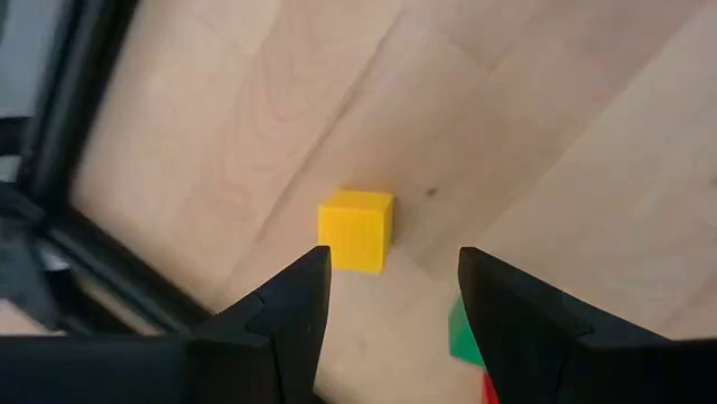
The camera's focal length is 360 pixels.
Sweeping your gaze up the frame from its lower edge, which would you notice first, the yellow cube near (356, 212) or the green block near (464, 347)? the green block
Drawing a vertical divider line midway between the yellow cube near (356, 212) and the green block near (464, 347), which side of it is the yellow cube near (356, 212) on, right or left? left
To push the yellow cube near (356, 212) toward the green block near (464, 347), which side of the yellow cube near (356, 212) does my hand go on, left or right, from the camera's view? left
